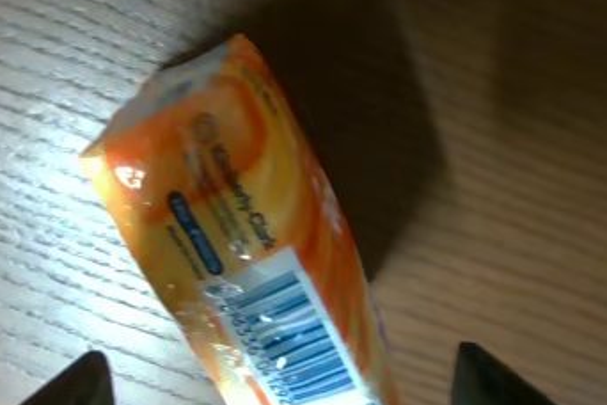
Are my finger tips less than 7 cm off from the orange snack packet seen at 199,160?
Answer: Yes.
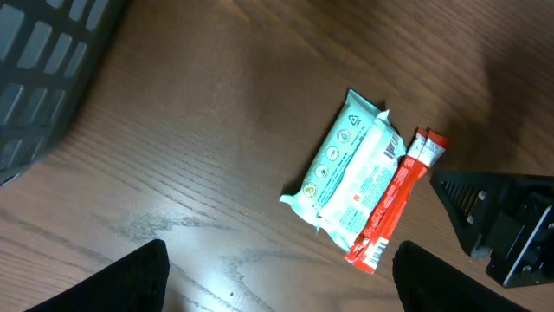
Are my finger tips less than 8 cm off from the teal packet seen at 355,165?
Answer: No.
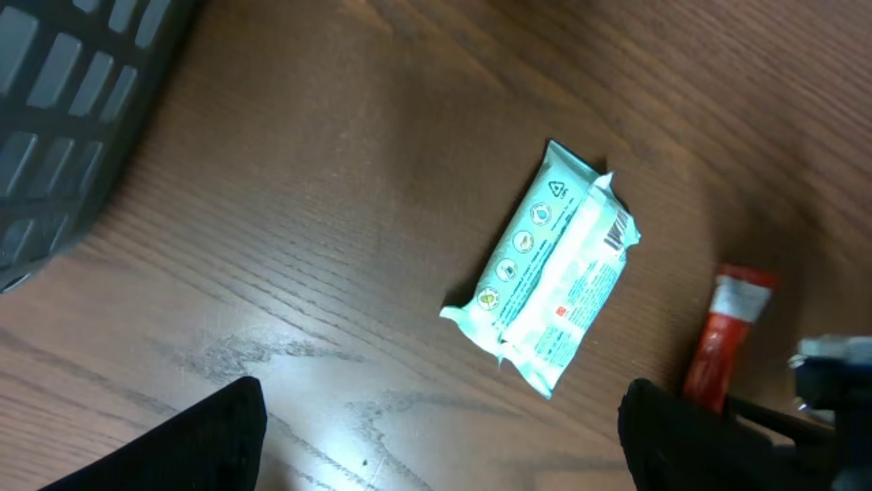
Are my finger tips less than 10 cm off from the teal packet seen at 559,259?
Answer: No.
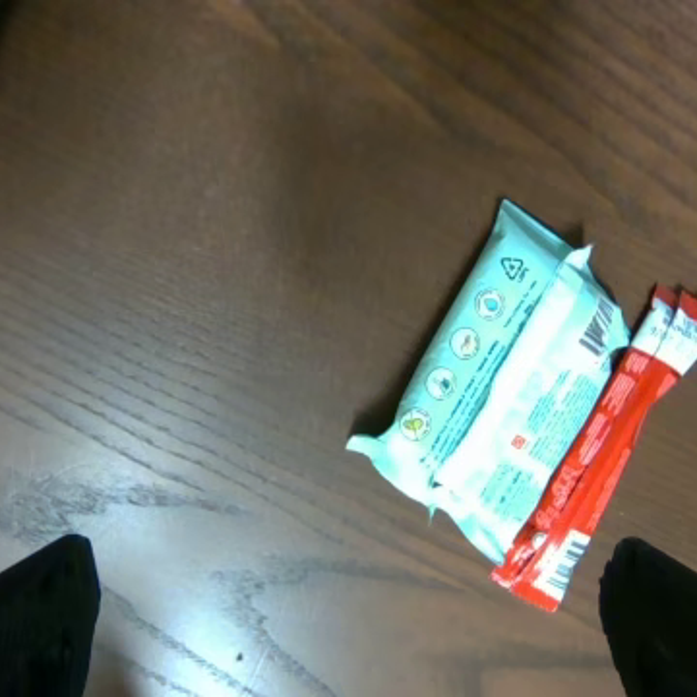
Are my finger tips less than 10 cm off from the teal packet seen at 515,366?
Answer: No.
